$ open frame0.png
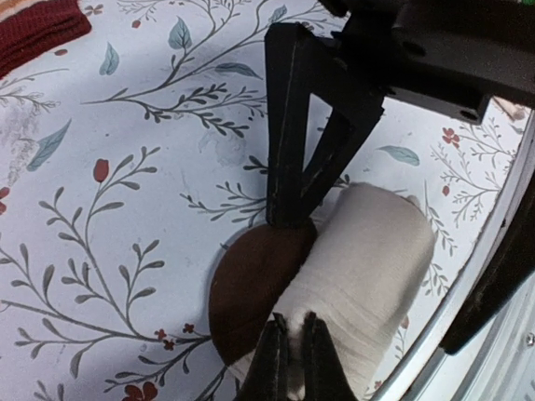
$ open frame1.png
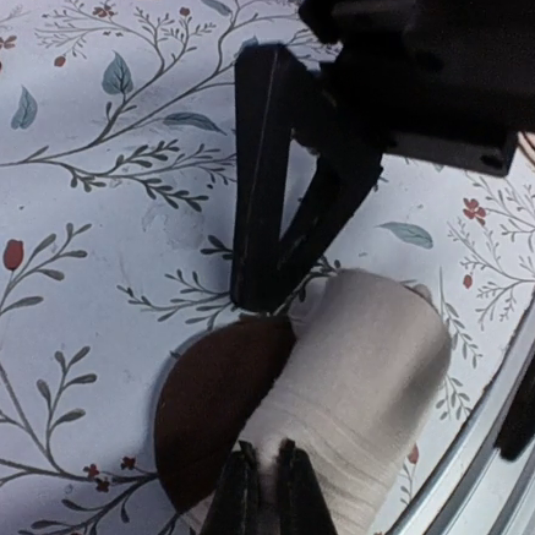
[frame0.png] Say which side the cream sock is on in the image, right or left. right
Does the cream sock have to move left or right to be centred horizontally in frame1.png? left
